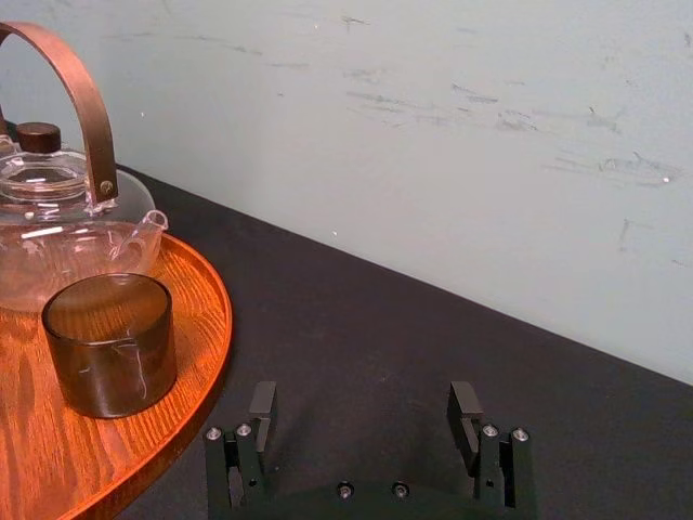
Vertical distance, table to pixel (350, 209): 1.8 inches
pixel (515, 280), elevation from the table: 1.3 inches
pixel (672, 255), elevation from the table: 3.8 inches
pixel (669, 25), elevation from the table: 9.6 inches
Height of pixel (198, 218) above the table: 0.0 inches
